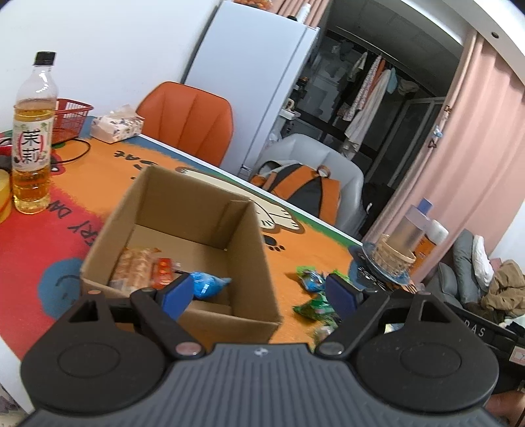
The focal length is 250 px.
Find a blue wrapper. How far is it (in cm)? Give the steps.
Pixel: (206, 285)
Edges: (206, 298), (211, 274)
Apparent size = sqrt((211 - 206)**2 + (298 - 274)**2) = 25 px
Actual size ~ 2.8 cm
Distance = focal length * actual size / apparent size = 250 * 2.8 / 25 = 28.0 cm
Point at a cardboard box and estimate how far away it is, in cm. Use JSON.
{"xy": [203, 226], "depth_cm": 34.9}
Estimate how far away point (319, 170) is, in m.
0.960
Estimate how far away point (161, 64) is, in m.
0.898
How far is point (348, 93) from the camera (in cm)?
239.4
